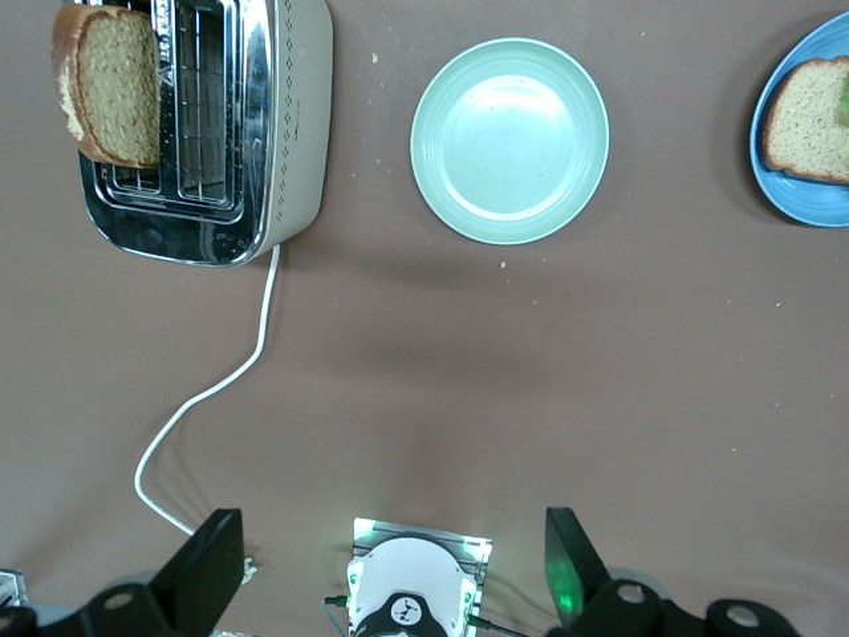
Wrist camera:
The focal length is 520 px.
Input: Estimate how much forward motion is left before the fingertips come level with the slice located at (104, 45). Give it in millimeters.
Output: roughly 198 millimeters
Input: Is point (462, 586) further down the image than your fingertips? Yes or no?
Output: yes
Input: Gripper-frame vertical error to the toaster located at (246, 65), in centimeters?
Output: up 22.8 centimeters
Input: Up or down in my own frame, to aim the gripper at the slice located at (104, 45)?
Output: up
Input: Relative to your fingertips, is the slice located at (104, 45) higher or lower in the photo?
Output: higher
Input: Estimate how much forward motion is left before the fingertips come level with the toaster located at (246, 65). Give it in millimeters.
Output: roughly 220 millimeters
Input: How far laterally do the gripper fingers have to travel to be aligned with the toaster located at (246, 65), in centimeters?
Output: left 12.0 centimeters
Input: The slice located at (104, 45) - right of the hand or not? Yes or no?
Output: no
